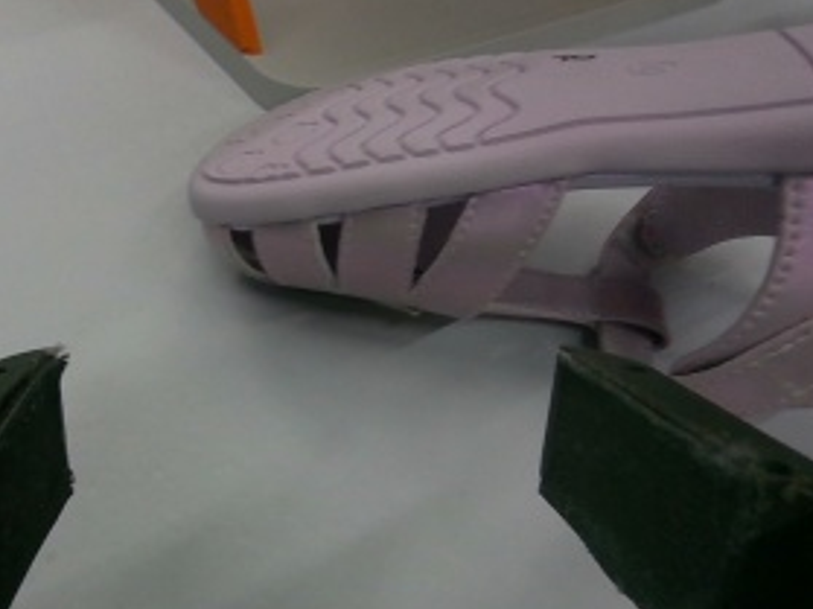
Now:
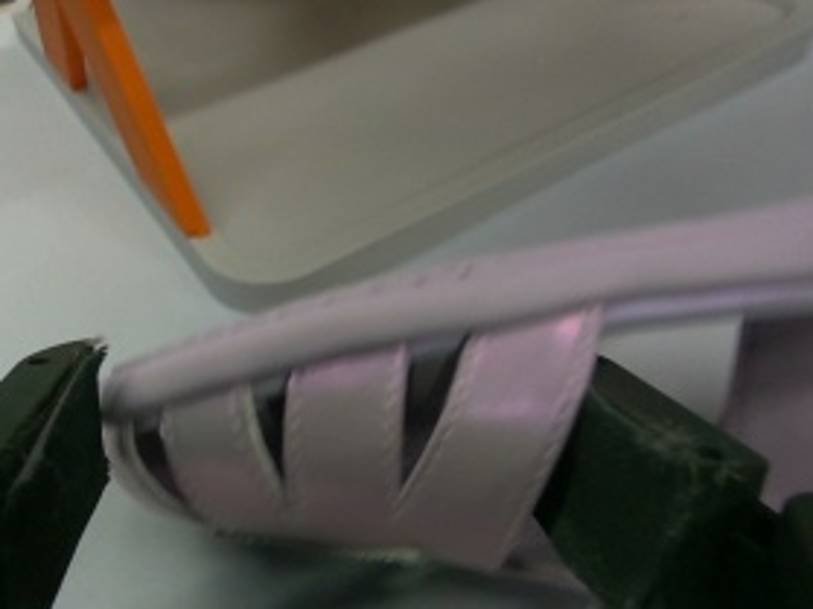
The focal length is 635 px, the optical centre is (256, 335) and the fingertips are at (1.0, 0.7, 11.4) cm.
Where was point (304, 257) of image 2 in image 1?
[340, 75]
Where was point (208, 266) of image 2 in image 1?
[262, 75]
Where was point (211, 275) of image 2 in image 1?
[262, 84]
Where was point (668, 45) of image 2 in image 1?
out of view
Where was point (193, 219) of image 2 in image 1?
[250, 40]
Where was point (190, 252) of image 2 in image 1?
[242, 66]
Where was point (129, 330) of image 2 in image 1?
[181, 129]
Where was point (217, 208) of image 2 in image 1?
[269, 33]
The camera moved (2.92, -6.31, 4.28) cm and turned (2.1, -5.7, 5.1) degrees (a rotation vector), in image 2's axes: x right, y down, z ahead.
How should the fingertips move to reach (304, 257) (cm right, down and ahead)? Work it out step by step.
Match in image 1: (340, 75)
Lens distortion: small
Without the rotation = (340, 75) rotated by (-2.1, 5.7, -5.1) degrees = (381, 89)
Disparity in y = 89 − 257 = -168 px
Pixels from centre = 89 − 335 = -246 px
Depth = (focal length × move down − pixels from centre × move ahead) / disparity = (635 × (-6.31) − (-246) × 4.28) / (-168) = (-4006.85 − (-1052.88)) / (-168) = -2953.97 / (-168) = 17.6 cm
Right of the camera = (x − centre x) × depth / focal length = (304 − 256) × 17.6 / 635 = 1.3 cm
Down from the camera = (y − centre y) × depth / focal length = (257 − 335) × 17.6 / 635 = -2.2 cm
Offset = (right, down, depth) − fingertips = (1.3, -2.2, 17.6) − (1.0, 0.7, 11.4) = (0.3, -2.9, 6.2) cm
Would the fingertips close on that exact spot? no
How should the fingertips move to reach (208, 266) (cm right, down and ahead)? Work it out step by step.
Match in image 1: (262, 75)
Lens distortion: small
Without the rotation = (262, 75) rotated by (-2.1, 5.7, -5.1) degrees = (303, 98)
Disparity in y = 98 − 266 = -168 px
Pixels from centre = 98 − 335 = -237 px
Depth = (focal length × move down − pixels from centre × move ahead) / disparity = (635 × (-6.31) − (-237) × 4.28) / (-168) = (-4006.85 − (-1014.36)) / (-168) = -2992.49 / (-168) = 17.8 cm
Right of the camera = (x − centre x) × depth / focal length = (208 − 256) × 17.8 / 635 = -1.3 cm
Down from the camera = (y − centre y) × depth / focal length = (266 − 335) × 17.8 / 635 = -1.9 cm
Offset = (right, down, depth) − fingertips = (-1.3, -1.9, 17.8) − (1.0, 0.7, 11.4) = (-2.3, -2.6, 6.4) cm
Would the fingertips close on that exact spot? no
